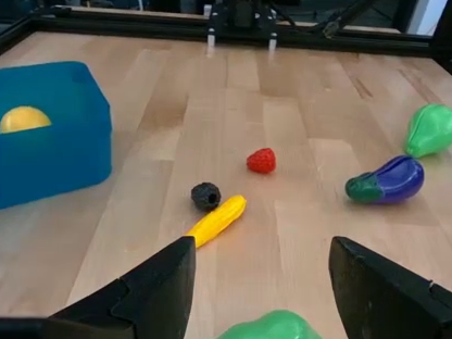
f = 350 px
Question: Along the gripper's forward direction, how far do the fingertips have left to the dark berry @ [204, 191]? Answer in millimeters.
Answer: 165 mm

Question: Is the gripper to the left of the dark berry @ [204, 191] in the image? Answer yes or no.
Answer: No

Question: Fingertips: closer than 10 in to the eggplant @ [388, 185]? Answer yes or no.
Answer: Yes

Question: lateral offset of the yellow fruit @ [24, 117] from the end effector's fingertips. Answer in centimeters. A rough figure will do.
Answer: Left by 19 cm

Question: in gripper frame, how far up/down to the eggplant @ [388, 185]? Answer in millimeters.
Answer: Down by 40 mm

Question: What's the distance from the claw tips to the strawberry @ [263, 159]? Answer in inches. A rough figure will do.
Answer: 9 in

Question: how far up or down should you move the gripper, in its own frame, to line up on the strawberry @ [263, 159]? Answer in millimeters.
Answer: Down by 28 mm

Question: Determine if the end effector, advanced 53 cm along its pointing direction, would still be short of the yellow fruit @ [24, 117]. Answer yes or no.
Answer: No

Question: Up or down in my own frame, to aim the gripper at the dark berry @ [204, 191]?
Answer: Down

